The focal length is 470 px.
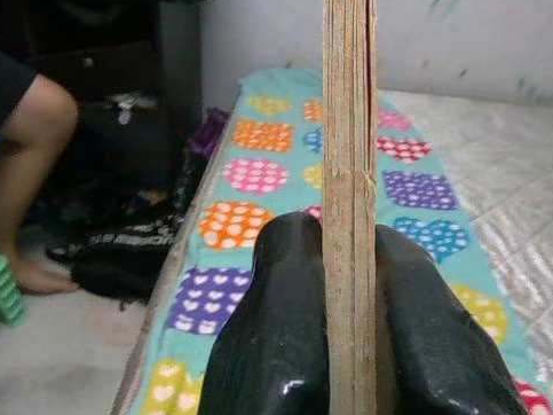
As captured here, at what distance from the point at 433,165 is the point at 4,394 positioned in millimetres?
989

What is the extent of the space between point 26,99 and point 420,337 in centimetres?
98.2

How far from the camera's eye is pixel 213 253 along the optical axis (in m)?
0.683

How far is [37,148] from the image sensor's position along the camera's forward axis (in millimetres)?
940

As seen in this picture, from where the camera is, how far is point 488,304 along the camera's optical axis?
619mm

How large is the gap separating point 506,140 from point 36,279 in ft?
3.824

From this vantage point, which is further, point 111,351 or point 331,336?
point 111,351

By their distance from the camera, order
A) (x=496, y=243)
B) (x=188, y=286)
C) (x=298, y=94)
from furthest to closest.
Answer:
1. (x=298, y=94)
2. (x=496, y=243)
3. (x=188, y=286)

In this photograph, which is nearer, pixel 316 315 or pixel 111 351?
pixel 316 315

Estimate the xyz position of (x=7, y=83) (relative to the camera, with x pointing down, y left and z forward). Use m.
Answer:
(-0.222, 0.480, 0.874)

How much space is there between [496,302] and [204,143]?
0.858 meters

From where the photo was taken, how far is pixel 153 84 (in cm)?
109.6

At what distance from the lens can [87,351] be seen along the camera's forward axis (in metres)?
1.059

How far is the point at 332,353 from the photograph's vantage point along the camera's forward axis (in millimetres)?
71

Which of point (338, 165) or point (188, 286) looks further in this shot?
point (188, 286)

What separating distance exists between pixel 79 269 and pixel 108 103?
1.328 feet

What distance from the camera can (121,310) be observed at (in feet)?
3.824

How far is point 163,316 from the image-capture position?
22.56 inches

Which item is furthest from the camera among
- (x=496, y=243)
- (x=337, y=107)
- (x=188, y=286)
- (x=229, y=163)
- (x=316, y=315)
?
(x=229, y=163)

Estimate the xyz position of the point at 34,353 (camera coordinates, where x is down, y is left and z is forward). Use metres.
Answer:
(0.319, 0.524, 1.049)

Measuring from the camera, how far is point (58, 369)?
1.017 metres

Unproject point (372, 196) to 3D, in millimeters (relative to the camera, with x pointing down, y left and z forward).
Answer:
(-2, -17, 79)

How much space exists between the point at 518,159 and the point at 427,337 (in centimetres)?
111.1
